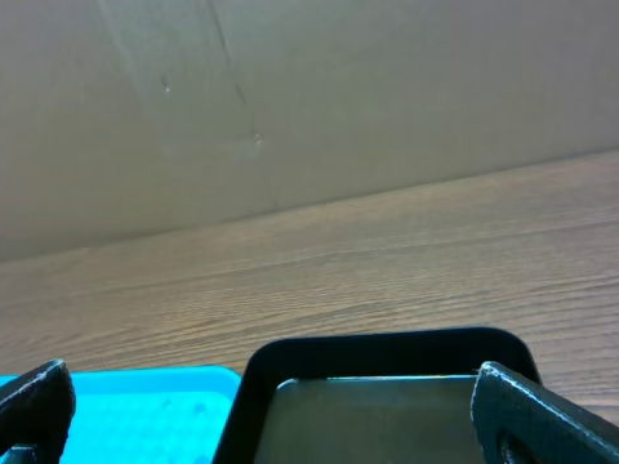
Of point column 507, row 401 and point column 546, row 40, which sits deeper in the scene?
point column 546, row 40
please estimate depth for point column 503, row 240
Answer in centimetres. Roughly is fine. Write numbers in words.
forty-four centimetres
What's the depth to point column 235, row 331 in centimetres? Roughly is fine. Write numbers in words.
forty-one centimetres
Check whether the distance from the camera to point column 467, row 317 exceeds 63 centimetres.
no
